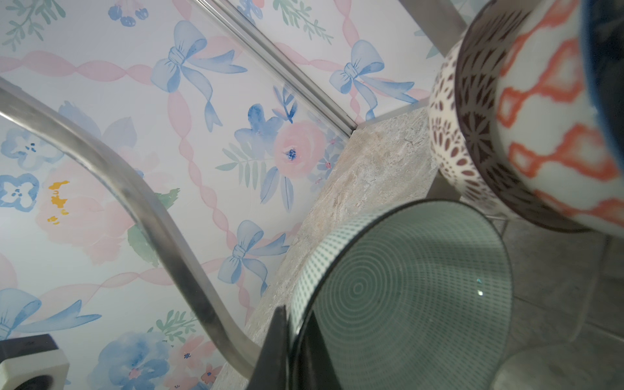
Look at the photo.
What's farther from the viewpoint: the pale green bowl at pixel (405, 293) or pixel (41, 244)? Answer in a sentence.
Between the pale green bowl at pixel (405, 293) and pixel (41, 244), the greater distance from the camera belongs to pixel (41, 244).
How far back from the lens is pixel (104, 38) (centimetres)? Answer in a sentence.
The depth of pixel (104, 38) is 40.3 centimetres.
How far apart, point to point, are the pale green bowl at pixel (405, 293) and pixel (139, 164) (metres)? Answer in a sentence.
A straight line from the pale green bowl at pixel (405, 293) to pixel (139, 164) would be 0.492 metres long.
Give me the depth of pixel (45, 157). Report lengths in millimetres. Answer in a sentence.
The z-distance from the camera to pixel (45, 157) is 378 millimetres.
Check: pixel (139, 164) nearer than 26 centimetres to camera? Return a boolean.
False
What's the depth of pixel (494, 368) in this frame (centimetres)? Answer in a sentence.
Relative to the camera, pixel (494, 368) sits at a depth of 10.5 centimetres.
